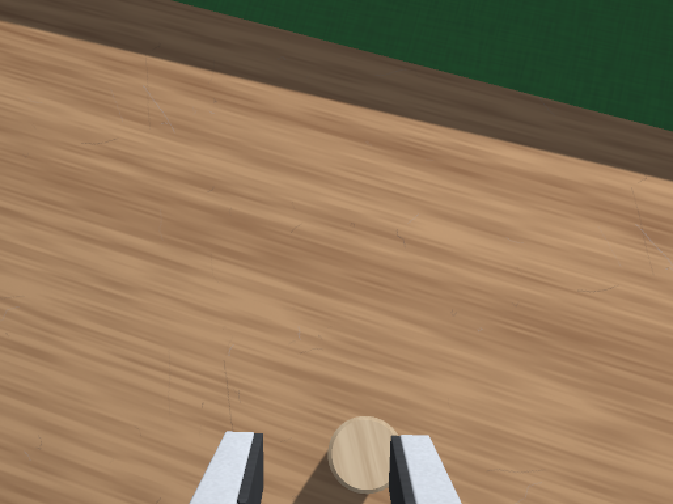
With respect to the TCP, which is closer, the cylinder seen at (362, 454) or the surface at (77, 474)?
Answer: cylinder seen at (362, 454)
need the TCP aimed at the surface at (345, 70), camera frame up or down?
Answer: up
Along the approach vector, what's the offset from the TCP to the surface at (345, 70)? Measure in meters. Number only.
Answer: 0.198
